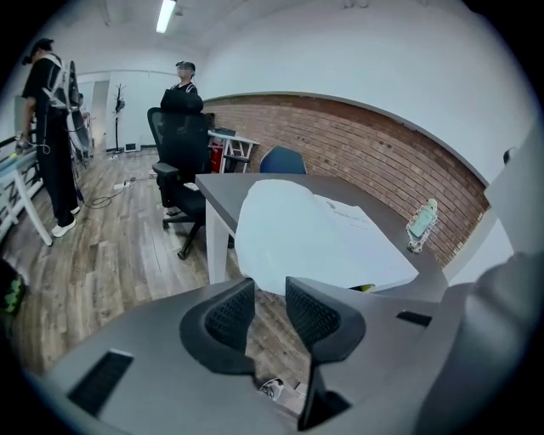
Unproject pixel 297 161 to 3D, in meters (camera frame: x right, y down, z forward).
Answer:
(0.256, -0.555, 1.238)

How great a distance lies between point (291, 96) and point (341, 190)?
152.2 centimetres

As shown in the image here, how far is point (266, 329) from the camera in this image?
2.134 ft

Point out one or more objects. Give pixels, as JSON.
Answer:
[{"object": "white book", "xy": [314, 241]}]

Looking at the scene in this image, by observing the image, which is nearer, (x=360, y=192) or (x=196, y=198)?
(x=196, y=198)

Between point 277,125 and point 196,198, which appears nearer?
point 196,198

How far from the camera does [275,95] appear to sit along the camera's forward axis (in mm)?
1407

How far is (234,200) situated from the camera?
231mm

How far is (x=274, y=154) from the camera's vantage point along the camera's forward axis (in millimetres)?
1191

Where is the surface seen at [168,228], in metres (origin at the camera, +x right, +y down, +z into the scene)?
(-0.958, 0.123, 1.018)

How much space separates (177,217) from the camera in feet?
3.101

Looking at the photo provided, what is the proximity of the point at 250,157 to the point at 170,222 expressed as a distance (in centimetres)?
155.8

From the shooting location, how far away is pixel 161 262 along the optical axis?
0.752m

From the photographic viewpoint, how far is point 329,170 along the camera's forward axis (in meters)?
1.257

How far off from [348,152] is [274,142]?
0.979 metres

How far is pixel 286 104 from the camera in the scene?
4.449 ft

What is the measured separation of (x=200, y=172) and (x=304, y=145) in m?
1.152

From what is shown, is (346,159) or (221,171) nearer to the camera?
(346,159)
